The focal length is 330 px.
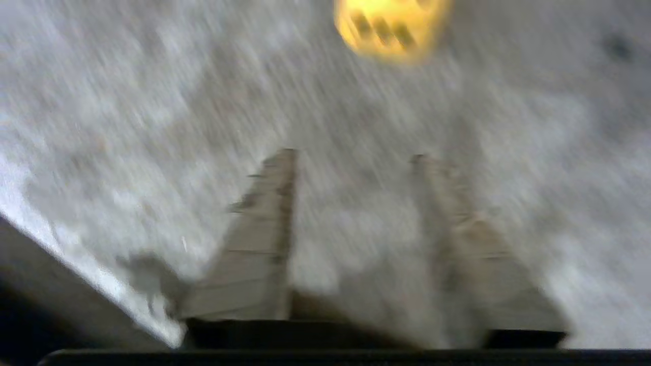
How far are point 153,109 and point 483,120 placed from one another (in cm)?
27.3

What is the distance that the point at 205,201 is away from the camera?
1.146ft

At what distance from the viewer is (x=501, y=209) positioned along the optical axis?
26.9 centimetres

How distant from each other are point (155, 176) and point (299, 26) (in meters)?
0.227

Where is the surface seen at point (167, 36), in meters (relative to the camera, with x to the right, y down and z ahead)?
(-0.120, -0.113, 0.245)

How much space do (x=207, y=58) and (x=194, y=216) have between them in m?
0.190

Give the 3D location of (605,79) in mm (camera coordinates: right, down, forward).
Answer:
(170, -65, 196)

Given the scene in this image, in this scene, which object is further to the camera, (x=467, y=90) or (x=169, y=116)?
(x=169, y=116)

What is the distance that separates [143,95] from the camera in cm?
28.3

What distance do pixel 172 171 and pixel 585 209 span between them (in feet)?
1.214

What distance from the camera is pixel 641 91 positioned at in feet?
0.640

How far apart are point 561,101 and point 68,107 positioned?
415 mm

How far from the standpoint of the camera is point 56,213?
437 millimetres

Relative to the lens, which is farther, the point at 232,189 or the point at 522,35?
the point at 232,189

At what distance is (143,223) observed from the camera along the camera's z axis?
404 millimetres

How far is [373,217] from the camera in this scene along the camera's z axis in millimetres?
307

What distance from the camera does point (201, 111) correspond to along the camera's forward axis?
28.0 centimetres

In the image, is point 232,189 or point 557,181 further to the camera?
point 232,189

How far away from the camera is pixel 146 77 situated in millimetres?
271

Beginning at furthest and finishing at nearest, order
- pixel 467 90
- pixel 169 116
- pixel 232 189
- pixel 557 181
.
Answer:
pixel 232 189 > pixel 169 116 > pixel 557 181 > pixel 467 90

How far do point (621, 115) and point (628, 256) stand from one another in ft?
0.449

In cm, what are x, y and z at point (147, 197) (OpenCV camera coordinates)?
(-20.2, 1.4, 36.9)

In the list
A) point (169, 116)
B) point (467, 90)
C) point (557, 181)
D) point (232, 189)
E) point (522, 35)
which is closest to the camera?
point (522, 35)
